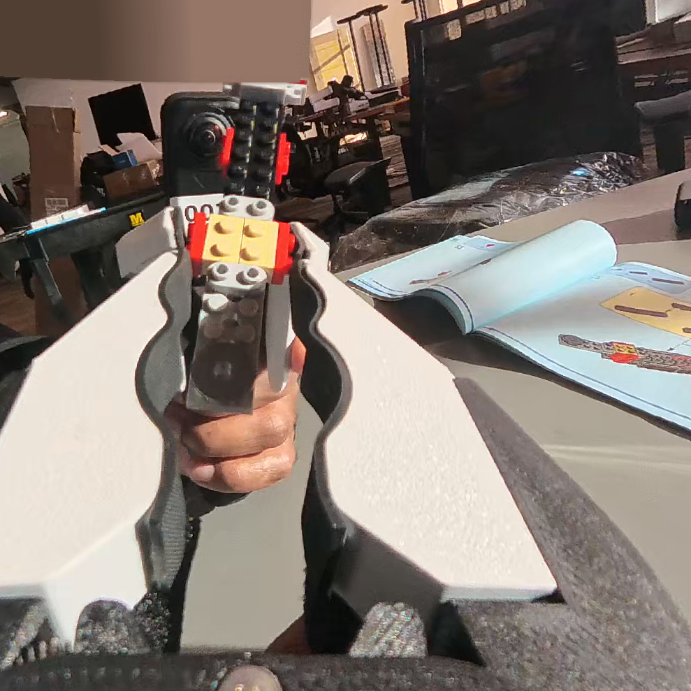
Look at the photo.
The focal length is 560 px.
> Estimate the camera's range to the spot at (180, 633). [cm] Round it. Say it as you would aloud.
twenty-two centimetres
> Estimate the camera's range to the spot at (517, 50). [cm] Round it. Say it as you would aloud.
one hundred thirty-four centimetres
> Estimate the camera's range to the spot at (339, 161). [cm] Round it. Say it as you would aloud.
three hundred forty-eight centimetres
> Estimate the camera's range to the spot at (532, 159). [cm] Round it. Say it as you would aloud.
one hundred thirty-seven centimetres
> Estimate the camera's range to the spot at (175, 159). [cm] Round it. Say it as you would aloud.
twenty-seven centimetres
